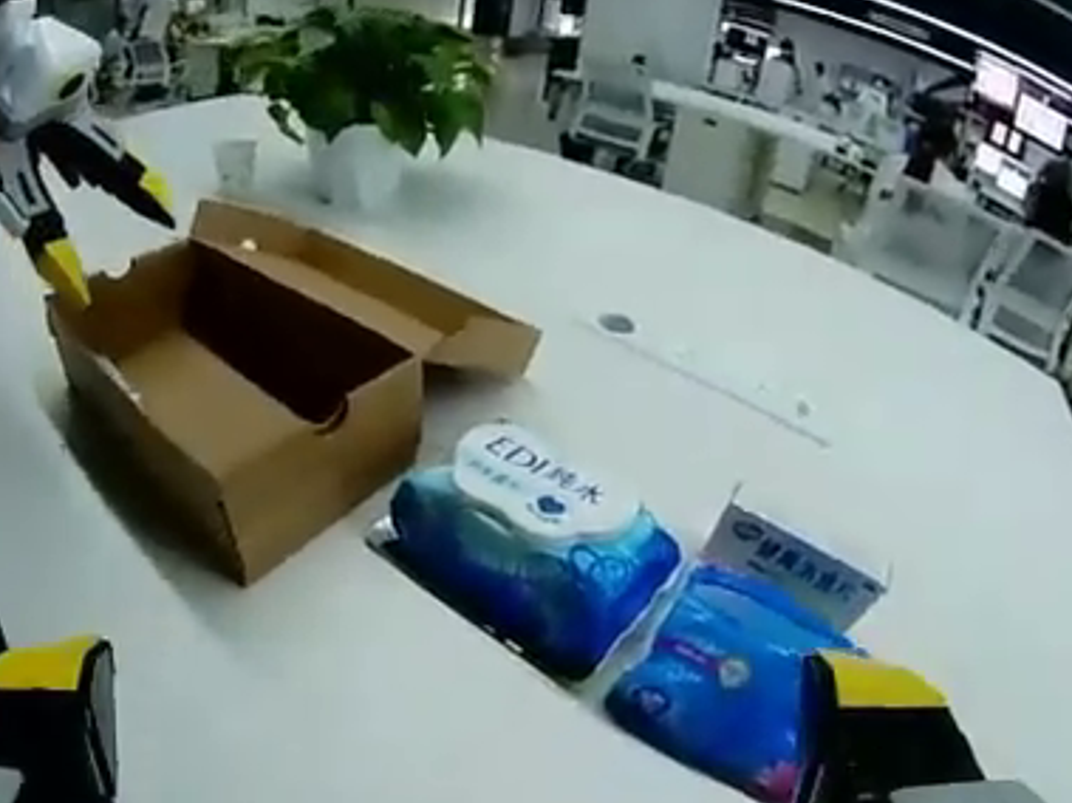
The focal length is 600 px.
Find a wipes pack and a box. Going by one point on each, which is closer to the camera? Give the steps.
Wipes pack: pixel (550, 555), depth ≈ 28.2 cm
Box: pixel (253, 360), depth ≈ 48.7 cm
Compare the depths: 28.2 < 48.7
Closer: wipes pack
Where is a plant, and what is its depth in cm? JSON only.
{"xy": [391, 69], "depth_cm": 70.6}
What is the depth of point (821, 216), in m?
4.077
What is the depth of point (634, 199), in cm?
101.5
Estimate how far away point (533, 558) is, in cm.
28.7
